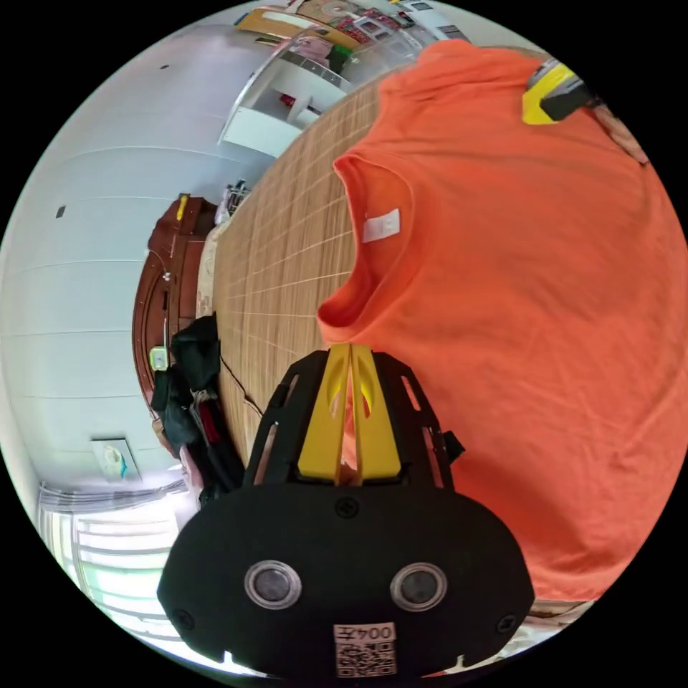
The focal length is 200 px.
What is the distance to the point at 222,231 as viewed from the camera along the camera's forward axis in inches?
47.55

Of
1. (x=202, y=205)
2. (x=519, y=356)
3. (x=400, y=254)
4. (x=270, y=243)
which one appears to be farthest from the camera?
(x=202, y=205)

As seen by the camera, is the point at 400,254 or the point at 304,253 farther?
the point at 304,253

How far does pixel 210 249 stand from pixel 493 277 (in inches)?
75.55

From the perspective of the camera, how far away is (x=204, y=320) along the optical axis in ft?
4.281

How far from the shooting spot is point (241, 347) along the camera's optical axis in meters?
0.691

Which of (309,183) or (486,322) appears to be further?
(309,183)

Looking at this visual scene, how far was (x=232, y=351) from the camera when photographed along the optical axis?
0.823 metres

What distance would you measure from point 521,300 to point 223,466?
54.26 inches

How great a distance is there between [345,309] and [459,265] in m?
0.130

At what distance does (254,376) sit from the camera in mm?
594

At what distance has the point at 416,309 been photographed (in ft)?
0.625

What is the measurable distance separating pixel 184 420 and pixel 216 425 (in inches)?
8.95

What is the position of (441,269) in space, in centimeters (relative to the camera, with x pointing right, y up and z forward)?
(8.8, 7.5, 16.8)

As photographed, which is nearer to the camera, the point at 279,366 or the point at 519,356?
the point at 519,356

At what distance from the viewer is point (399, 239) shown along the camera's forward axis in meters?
0.196

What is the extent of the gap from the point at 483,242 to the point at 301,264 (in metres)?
0.314

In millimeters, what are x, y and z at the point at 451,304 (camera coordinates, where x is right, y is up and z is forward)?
(94, 41, 165)

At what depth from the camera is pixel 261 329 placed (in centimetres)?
52.4

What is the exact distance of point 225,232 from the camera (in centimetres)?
112.4

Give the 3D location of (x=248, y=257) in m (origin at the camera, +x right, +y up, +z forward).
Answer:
(-0.361, 0.340, 0.647)

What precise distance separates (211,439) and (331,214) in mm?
1375

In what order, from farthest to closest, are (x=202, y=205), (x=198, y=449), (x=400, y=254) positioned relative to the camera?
(x=202, y=205), (x=198, y=449), (x=400, y=254)
